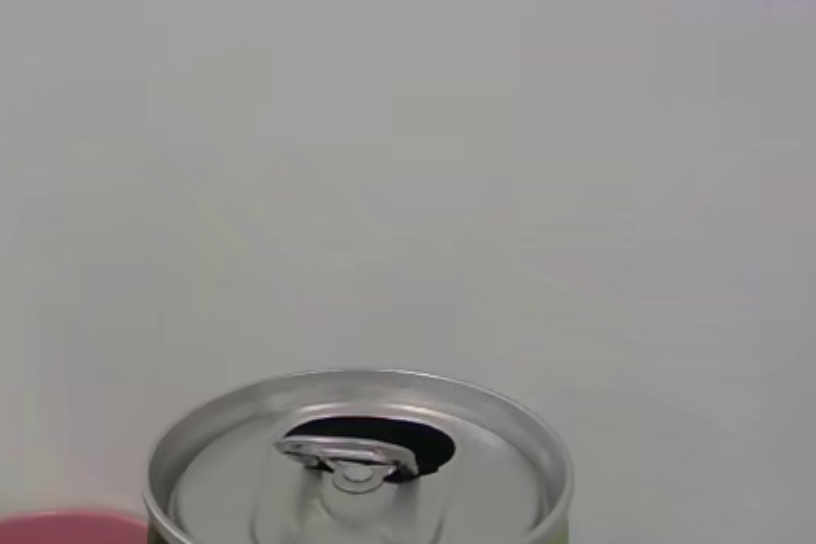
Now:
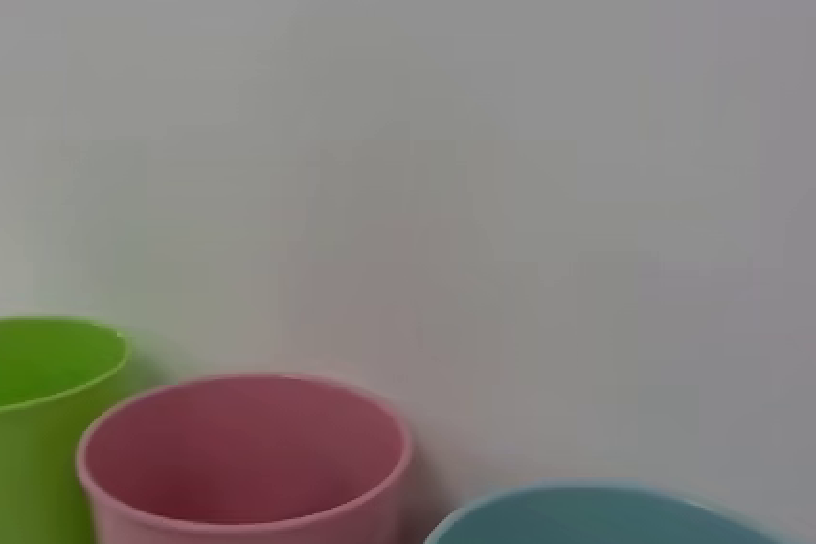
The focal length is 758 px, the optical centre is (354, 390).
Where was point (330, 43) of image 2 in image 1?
[20, 124]
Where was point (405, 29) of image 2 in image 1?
[97, 103]
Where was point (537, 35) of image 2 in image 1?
[244, 101]
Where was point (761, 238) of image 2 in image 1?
[546, 336]
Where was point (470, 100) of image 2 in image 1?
[187, 185]
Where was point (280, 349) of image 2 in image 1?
[57, 477]
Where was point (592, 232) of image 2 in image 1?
[355, 336]
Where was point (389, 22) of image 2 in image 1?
[78, 95]
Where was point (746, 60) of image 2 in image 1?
[488, 119]
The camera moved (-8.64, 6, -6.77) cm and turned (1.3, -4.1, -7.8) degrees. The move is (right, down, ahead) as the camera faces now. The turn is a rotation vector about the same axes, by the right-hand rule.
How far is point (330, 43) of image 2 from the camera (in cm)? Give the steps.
Same point in image 1: (20, 124)
Lens distortion: small
Corrected for the turn = (20, 124) rotated by (-1.3, 4.1, 7.8) degrees = (121, 112)
Parallax in x = 121 - 330 = -209 px
Pixels from centre = 121 - 354 = -233 px
Depth = (focal length × move right - pixels from centre × move ahead) / parallax = (758 × (-8.64) - (-233) × (-6.77)) / (-209) = (-6549.12 - 1577.41) / (-209) = -8126.53 / (-209) = 38.9 cm
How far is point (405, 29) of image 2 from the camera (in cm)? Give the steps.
Same point in image 1: (97, 103)
Lens distortion: small
Corrected for the turn = (97, 103) rotated by (-1.3, 4.1, 7.8) degrees = (197, 100)
Parallax in x = 197 - 405 = -208 px
Pixels from centre = 197 - 354 = -157 px
Depth = (focal length × move right - pixels from centre × move ahead) / parallax = (758 × (-8.64) - (-157) × (-6.77)) / (-208) = (-6549.12 - 1062.89) / (-208) = -7612.01 / (-208) = 36.6 cm
